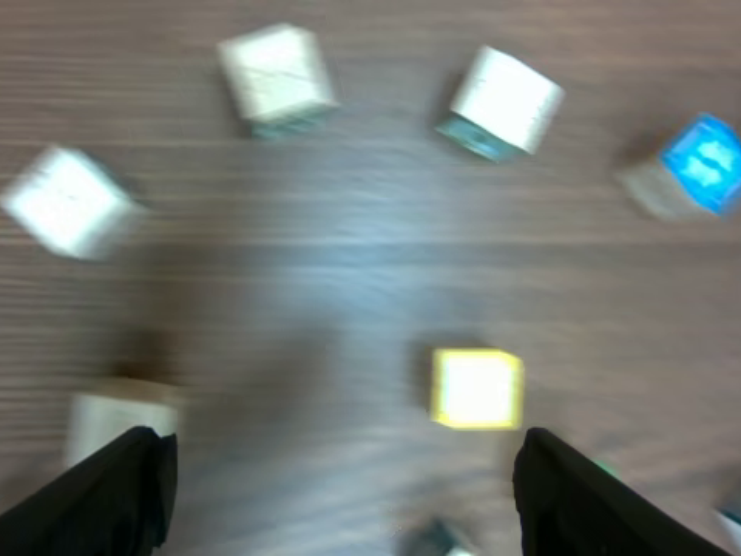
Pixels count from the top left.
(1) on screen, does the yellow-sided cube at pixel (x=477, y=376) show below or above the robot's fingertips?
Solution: above
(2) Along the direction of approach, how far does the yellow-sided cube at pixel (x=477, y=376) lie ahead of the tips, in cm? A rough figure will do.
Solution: 9
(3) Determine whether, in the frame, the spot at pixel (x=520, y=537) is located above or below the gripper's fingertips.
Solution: below
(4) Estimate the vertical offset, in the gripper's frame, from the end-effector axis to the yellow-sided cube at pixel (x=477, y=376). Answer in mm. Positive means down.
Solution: 52
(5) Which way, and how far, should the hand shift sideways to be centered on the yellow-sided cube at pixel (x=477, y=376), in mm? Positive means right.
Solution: 61
